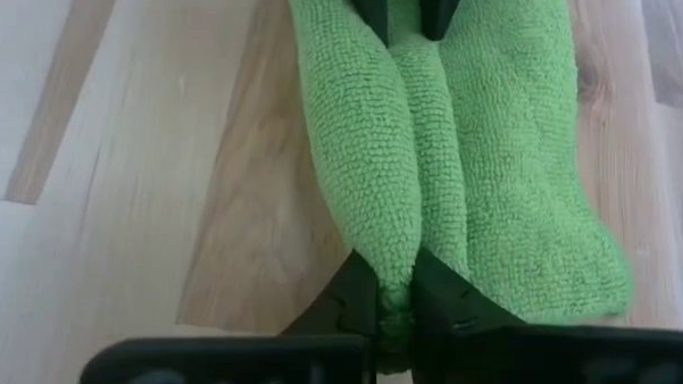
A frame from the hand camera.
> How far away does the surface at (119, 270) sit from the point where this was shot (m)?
approx. 0.097 meters
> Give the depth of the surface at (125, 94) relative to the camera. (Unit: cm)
approx. 11.0 centimeters
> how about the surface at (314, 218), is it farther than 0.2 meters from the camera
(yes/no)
no
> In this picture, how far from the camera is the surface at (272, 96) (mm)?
approx. 123 millimeters
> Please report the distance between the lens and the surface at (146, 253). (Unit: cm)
approx. 9.9 centimeters
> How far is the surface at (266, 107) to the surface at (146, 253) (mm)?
approx. 57 millimeters
